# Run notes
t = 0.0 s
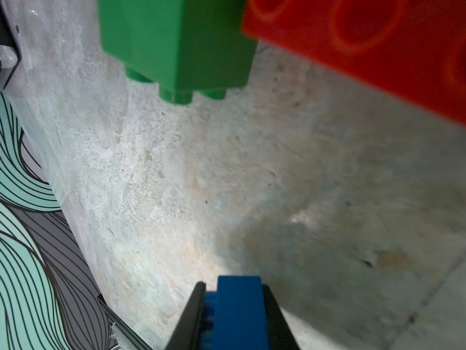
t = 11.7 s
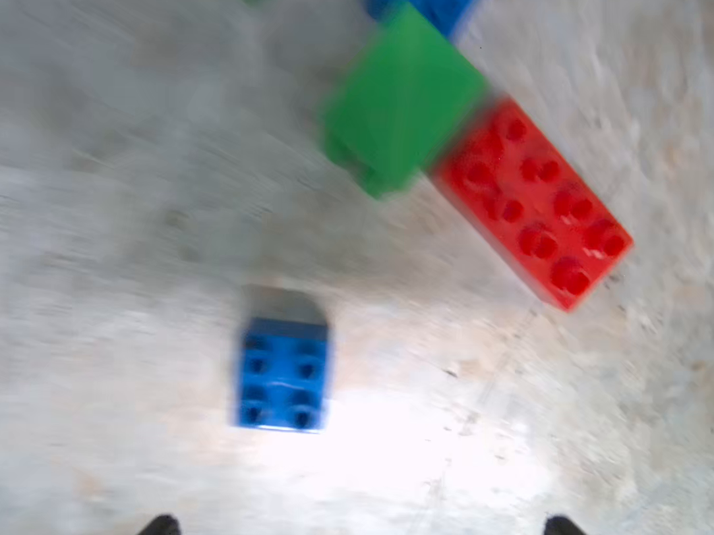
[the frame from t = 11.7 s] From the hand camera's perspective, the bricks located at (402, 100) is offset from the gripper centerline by 3 inches up.
